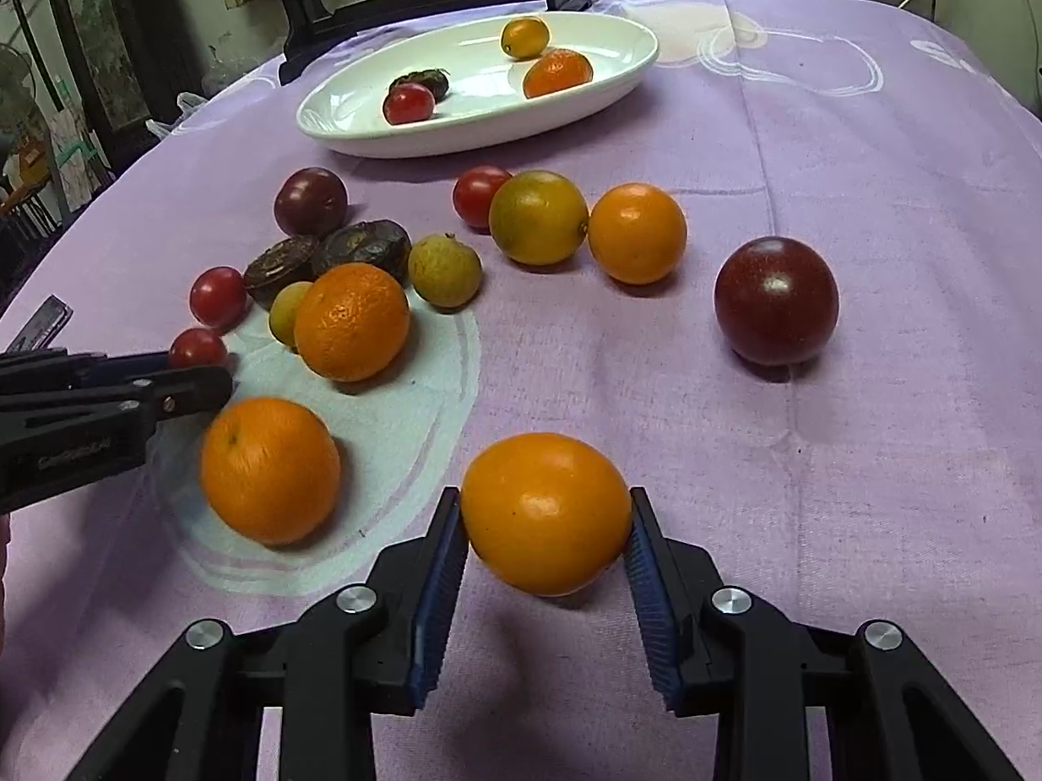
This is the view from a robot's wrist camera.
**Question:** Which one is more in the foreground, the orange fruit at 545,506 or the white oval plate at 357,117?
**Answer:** orange fruit

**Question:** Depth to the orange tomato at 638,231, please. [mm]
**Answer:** 175

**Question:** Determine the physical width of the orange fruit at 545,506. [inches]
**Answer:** 1.4

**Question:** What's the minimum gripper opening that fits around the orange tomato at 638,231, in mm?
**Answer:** 36

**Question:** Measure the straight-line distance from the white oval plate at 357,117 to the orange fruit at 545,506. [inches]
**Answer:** 14.0

